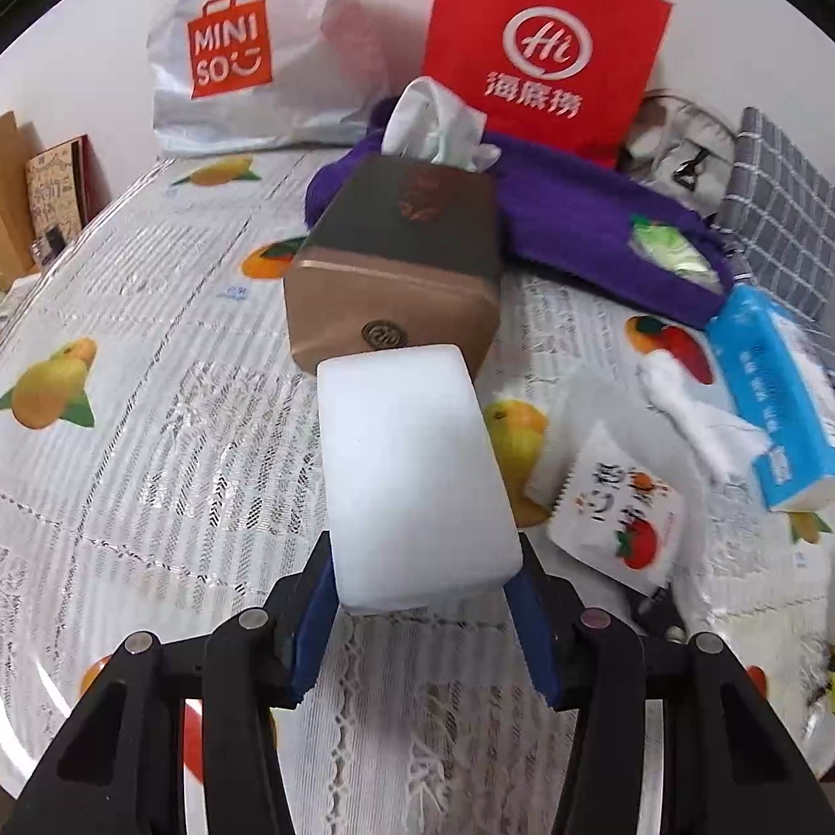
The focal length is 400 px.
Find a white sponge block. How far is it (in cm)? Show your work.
Location: (420, 518)
Edges: (325, 490), (496, 464)
Span in the image = √((496 − 325)² + (490 − 464)²) = 173 px
Actual span ≈ 4.7 cm
Distance = focal length × actual span ÷ span in the image = 400 × 4.7 ÷ 173 = 10.9 cm
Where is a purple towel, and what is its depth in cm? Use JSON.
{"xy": [568, 211], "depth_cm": 30.7}
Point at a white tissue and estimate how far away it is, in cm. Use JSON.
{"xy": [721, 438], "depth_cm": 17.2}
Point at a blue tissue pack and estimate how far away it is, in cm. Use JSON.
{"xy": [757, 359], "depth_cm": 20.0}
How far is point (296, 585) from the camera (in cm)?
8.7
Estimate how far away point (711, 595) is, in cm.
15.2
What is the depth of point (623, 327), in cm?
23.6
